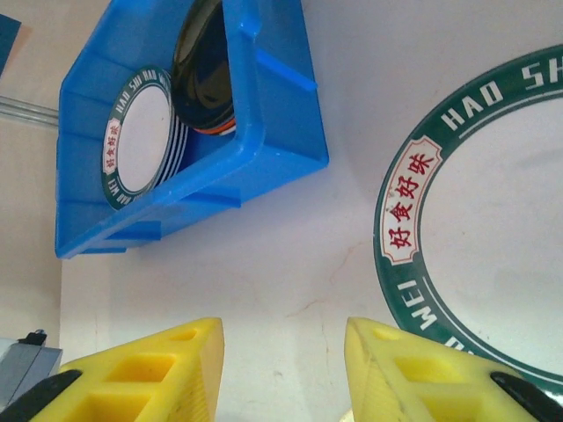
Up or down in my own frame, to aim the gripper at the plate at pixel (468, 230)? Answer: down
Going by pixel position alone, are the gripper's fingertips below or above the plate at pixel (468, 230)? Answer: Below.
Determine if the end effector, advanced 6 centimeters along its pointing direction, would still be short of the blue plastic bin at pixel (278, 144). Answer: Yep.
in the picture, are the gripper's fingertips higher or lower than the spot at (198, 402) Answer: Higher.
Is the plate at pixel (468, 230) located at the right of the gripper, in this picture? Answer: Yep.
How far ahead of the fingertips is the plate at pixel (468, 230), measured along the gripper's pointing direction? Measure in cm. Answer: 9.7
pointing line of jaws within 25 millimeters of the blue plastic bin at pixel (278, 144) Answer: Yep.
